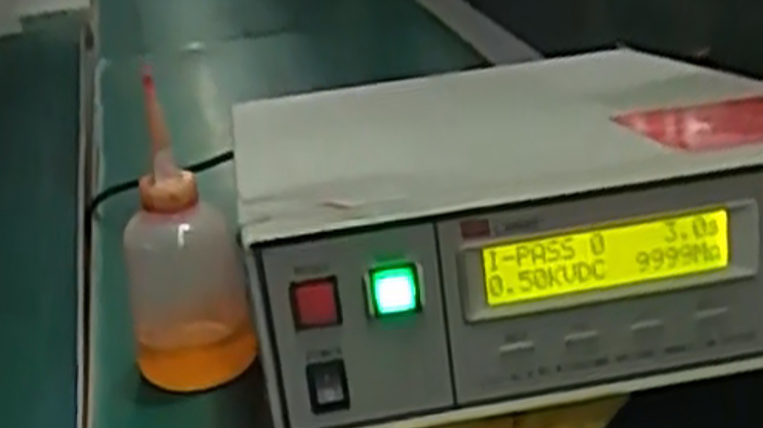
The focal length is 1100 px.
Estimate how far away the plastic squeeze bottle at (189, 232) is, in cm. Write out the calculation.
Edge pixels: (146, 65), (183, 391)
Real size: about 18.0 cm
Size in pixels = sqrt((183 - 146)^2 + (391 - 65)^2) = 328 px
Distance = focal length * real size / size in pixels = 1100 * 18.0 / 328 = 60.4 cm
